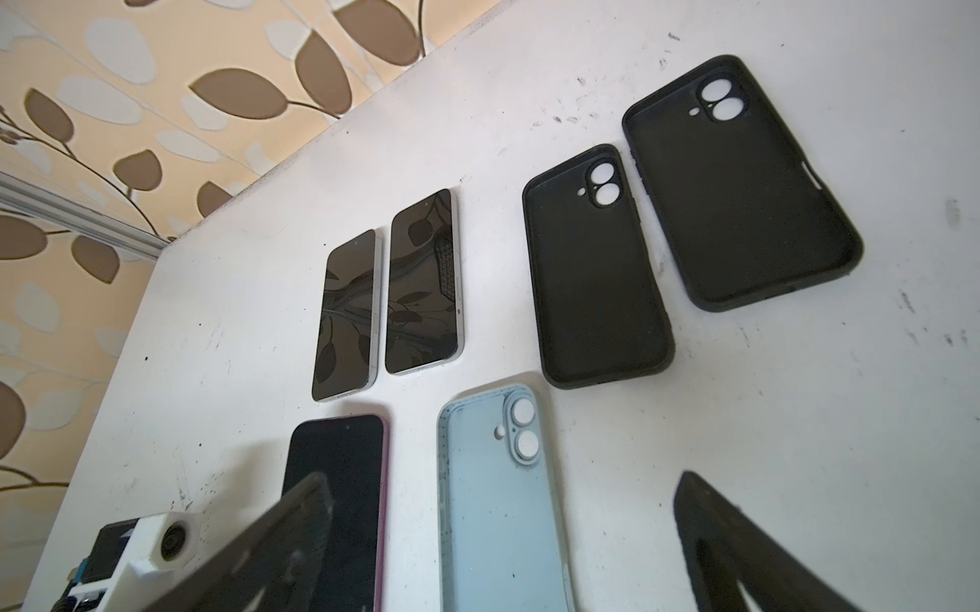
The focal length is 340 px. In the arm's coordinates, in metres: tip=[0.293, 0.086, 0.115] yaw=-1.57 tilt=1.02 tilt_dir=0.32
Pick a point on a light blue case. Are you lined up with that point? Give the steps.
Light blue case: at (498, 504)
Spot straight below the gripper: (592, 489)
Gap right in the image ≈ -0.056 m
Gap up in the image ≈ -0.008 m
Image right, in the arm's axes = (cos(yaw), sin(yaw)) = (cos(-1.57), sin(-1.57)) = (0.001, -1.000)
Image up, in the arm's axes = (-sin(yaw), cos(yaw)) = (1.000, 0.001)
Move = gap right × image right + gap up × image up = -0.056 × (0.001, -1.000) + (-0.008) × (1.000, 0.001) = (-0.008, 0.056) m
Goal = tip + move = (0.293, 0.086) + (-0.008, 0.056) = (0.285, 0.142) m
Length of the move = √((-0.008)² + 0.056²) = 0.057 m
Lined up (within 0.02 m)? 0.057 ≥ 0.02, so no
